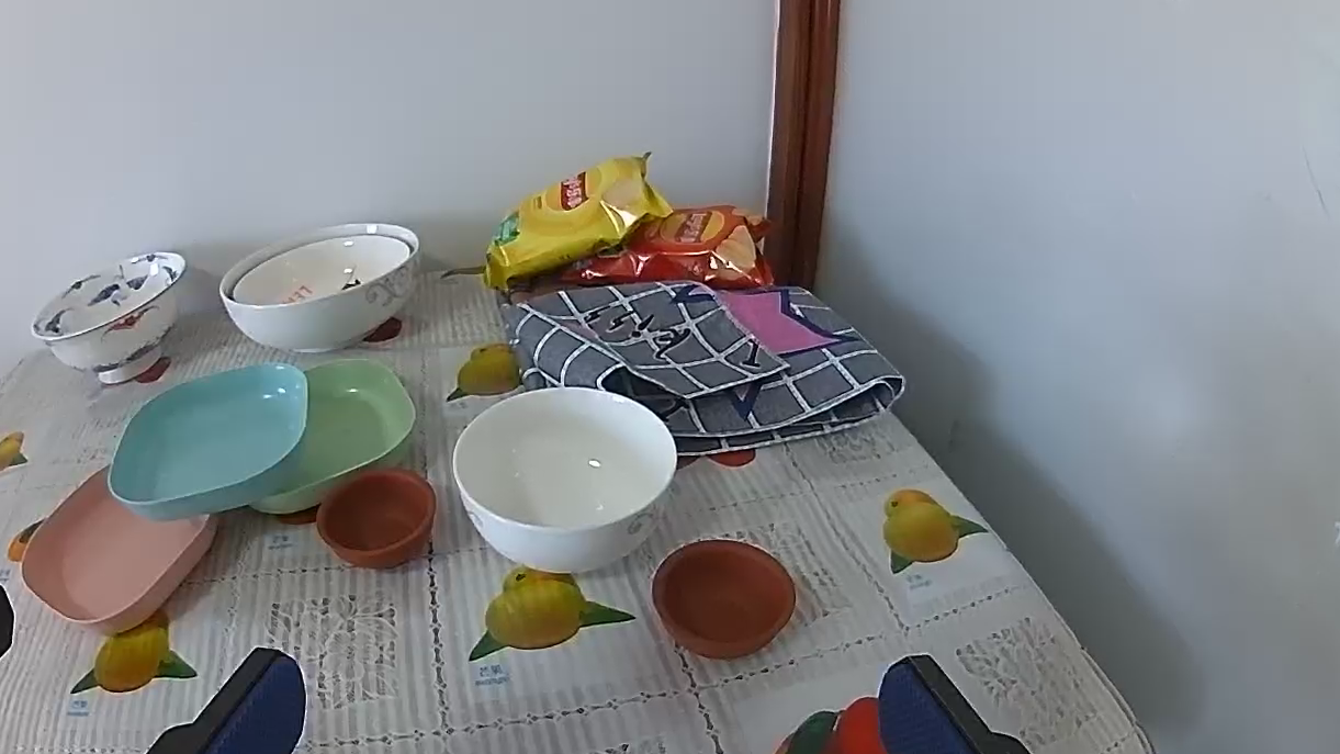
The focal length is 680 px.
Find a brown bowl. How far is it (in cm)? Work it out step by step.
Position in the image: (722, 595)
Edges: (653, 599), (795, 599)
Span in the image = 795 − 653 = 142 px
Actual span ≈ 7.1 cm
Depth = focal length × actual span / span in the image = 680 × 7.1 / 142 = 34.0 cm
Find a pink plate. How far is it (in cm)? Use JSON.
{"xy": [100, 565], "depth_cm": 36.3}
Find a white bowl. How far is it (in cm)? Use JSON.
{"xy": [564, 475], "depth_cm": 40.9}
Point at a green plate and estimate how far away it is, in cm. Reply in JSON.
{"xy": [357, 406], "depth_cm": 49.9}
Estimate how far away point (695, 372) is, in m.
0.48
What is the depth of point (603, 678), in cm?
32.2
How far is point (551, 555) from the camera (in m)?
0.34
